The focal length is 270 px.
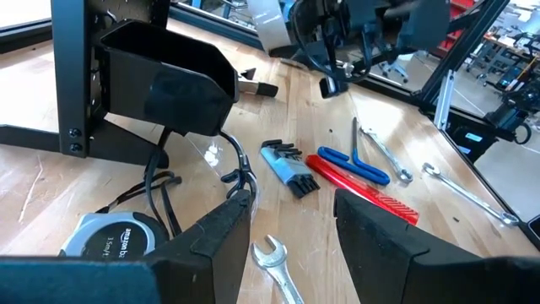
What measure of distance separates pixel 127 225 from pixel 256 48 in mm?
586

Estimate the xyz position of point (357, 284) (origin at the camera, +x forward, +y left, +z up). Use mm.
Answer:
(85, -27, -41)

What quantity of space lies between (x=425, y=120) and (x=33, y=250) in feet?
2.375

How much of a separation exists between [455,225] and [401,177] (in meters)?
0.088

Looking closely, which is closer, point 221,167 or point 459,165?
point 221,167

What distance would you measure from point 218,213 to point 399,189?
0.347 meters

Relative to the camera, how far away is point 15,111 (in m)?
0.262

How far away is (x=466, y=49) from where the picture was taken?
0.621 metres

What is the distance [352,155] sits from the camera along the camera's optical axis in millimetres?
400

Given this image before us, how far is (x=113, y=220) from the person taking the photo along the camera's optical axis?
171mm

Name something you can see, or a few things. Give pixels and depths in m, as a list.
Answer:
- black bin (164,80): 0.194 m

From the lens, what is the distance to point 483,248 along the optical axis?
12.79 inches

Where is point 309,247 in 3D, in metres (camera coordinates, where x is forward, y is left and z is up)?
(0.245, -0.034, -0.083)

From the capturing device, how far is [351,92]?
635 mm

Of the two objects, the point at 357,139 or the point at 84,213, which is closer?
the point at 84,213

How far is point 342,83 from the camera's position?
0.386 metres

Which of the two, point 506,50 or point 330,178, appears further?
point 506,50

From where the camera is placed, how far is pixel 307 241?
9.80 inches
